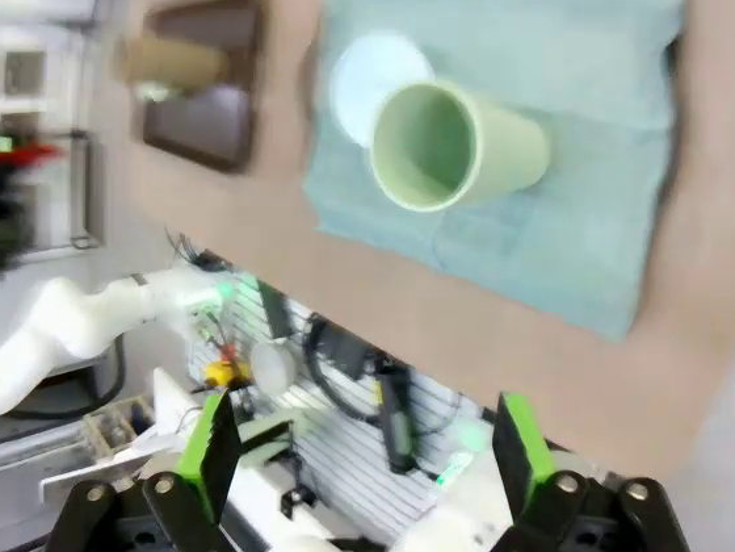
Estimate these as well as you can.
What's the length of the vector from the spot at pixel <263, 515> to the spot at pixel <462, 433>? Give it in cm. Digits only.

63.3

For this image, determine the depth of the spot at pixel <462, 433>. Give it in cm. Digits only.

68.4

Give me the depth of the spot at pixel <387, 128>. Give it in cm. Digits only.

32.3

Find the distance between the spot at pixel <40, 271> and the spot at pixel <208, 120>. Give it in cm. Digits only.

406.2

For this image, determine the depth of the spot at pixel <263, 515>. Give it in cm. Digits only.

103.5

